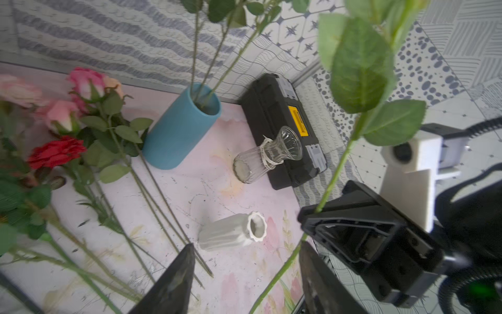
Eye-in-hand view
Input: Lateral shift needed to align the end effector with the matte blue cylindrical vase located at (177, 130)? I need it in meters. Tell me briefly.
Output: 0.129m left, approximately.
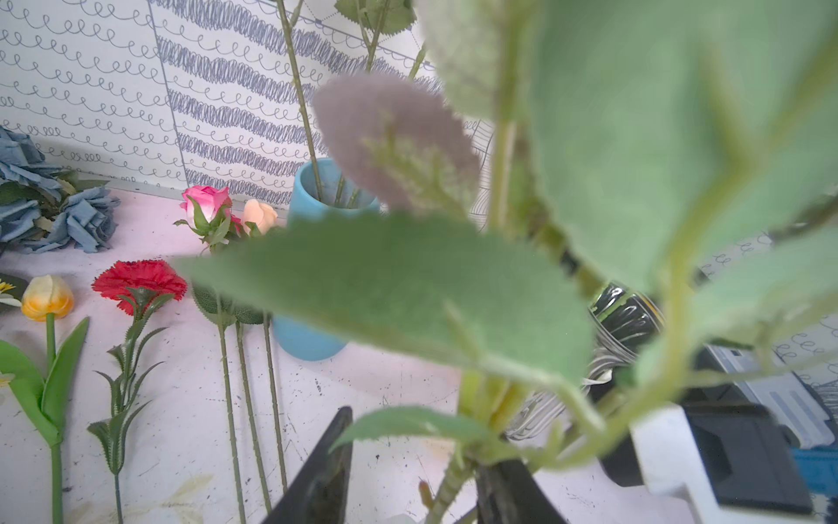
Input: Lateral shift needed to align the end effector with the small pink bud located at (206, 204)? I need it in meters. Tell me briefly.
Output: 0.245m left, approximately.
